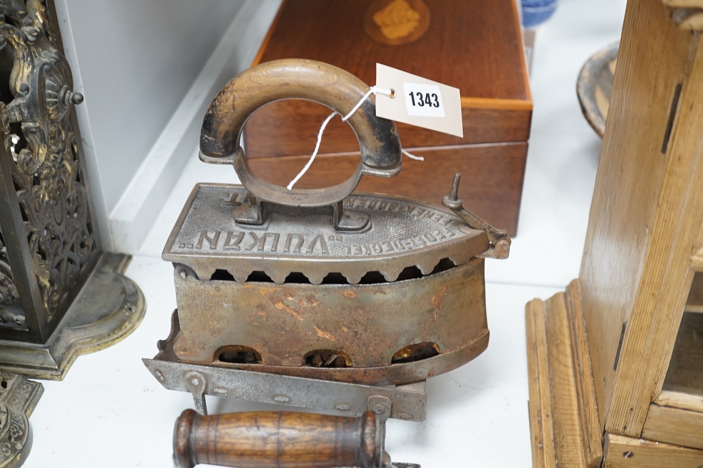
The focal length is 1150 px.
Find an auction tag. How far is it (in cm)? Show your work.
Pixel: (419, 101)
Edge pixels: (376, 83), (462, 121)
Size in pixels = sqrt((462 - 376)^2 + (121 - 83)^2) = 94 px
Actual size: about 5.6 cm
Depth = focal length * actual size / size in pixels = 1150 * 5.6 / 94 = 68.5 cm
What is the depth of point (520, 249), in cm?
93.4
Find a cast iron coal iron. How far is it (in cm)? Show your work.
Pixel: (319, 262)
Edge pixels: (184, 208), (485, 323)
Size in pixels = sqrt((485 - 184)^2 + (323 - 208)^2) = 322 px
Actual size: about 19.6 cm
Depth = focal length * actual size / size in pixels = 1150 * 19.6 / 322 = 70.0 cm
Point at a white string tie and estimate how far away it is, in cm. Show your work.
Pixel: (345, 118)
Edge pixels: (286, 186), (393, 93)
Size in pixels = sqrt((393 - 286)^2 + (186 - 93)^2) = 142 px
Actual size: about 8.1 cm
Depth = focal length * actual size / size in pixels = 1150 * 8.1 / 142 = 65.6 cm
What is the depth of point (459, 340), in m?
0.73
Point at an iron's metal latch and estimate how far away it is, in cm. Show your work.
Pixel: (478, 224)
Edge pixels: (450, 191), (507, 257)
Size in pixels = sqrt((507 - 450)^2 + (257 - 191)^2) = 87 px
Actual size: about 5.4 cm
Depth = focal length * actual size / size in pixels = 1150 * 5.4 / 87 = 71.4 cm
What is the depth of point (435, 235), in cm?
69.9
